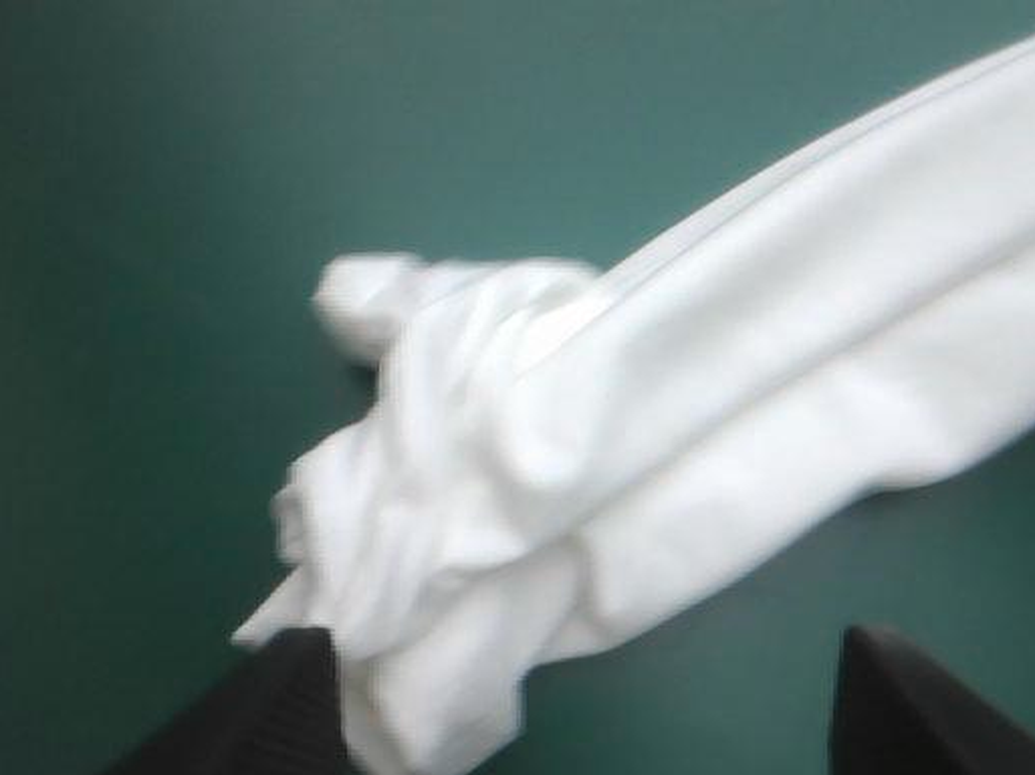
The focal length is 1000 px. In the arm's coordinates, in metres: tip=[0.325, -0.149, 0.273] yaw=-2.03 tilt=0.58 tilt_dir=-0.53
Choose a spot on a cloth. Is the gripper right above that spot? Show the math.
Cloth: at (586, 449)
Spot straight below the gripper: (566, 673)
Offset right in the picture ≈ 0.008 m
Offset up in the picture ≈ 0.070 m
Picture right, in the arm's axes = (cos(yaw), sin(yaw)) = (cos(-2.03), sin(-2.03)) = (-0.443, -0.896)
Picture up, in the arm's axes = (-sin(yaw), cos(yaw)) = (0.896, -0.443)
Move = offset right × picture right + offset up × picture up = 0.008 × (-0.443, -0.896) + 0.070 × (0.896, -0.443) = (0.059, -0.038) m
Goal = tip + move = (0.325, -0.149) + (0.059, -0.038) = (0.384, -0.187) m
Length of the move = √(0.059² + (-0.038)²) = 0.070 m
Lined up (within 0.02 m)? 0.070 ≥ 0.02, so no
